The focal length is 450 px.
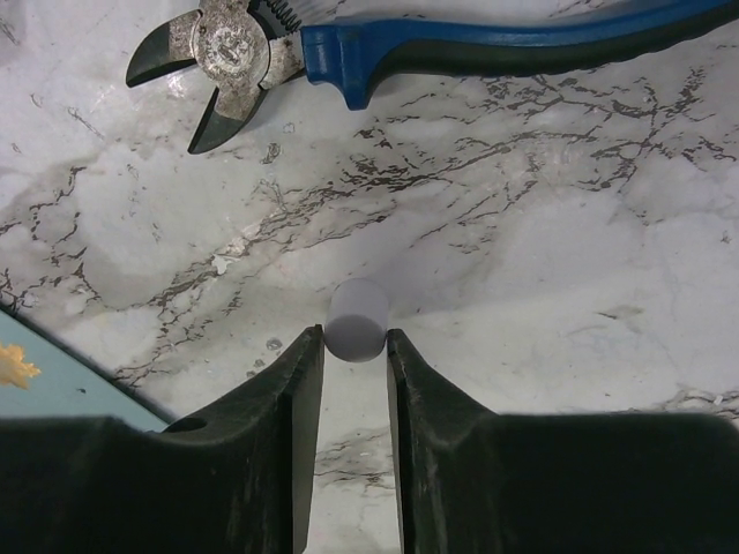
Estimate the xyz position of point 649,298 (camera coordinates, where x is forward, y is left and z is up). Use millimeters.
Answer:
(150, -93, -6)

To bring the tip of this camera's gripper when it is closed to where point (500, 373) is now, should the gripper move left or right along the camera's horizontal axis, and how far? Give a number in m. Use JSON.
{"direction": "right", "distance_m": 0.054}

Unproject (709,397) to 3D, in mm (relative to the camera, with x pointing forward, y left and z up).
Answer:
(171, -129, -45)

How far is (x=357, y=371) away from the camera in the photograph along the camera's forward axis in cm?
17.6

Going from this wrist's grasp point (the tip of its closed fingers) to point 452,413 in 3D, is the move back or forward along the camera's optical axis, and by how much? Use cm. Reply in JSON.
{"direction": "back", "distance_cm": 7.0}

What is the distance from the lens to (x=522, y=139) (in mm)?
126

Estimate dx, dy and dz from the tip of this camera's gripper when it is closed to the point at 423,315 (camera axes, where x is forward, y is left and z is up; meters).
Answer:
(0.011, -0.024, 0.007)

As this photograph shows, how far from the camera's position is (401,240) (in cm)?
14.5

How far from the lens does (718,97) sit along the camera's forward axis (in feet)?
0.386

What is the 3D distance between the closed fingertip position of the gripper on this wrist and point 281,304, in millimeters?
32

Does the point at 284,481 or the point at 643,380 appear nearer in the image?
the point at 284,481

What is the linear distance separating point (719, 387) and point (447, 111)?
0.147 m

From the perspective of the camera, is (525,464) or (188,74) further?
(188,74)

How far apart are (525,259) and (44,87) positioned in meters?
0.152

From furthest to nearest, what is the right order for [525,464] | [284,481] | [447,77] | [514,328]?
1. [514,328]
2. [447,77]
3. [284,481]
4. [525,464]

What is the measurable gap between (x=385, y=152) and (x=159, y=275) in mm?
90

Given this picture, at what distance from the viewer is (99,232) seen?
15.1 cm

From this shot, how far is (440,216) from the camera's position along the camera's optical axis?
140 millimetres

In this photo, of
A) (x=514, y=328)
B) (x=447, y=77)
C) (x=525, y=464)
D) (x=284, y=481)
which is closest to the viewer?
(x=525, y=464)

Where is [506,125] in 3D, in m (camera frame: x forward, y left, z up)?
(0.125, -0.037, 0.043)

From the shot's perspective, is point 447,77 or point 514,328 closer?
point 447,77

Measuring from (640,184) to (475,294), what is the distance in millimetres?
59

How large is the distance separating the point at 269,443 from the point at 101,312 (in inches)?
5.07

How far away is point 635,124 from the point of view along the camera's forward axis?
12.2 centimetres

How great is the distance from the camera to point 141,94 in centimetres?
12.7

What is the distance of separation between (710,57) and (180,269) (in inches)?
6.57

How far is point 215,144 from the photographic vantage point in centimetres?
11.8
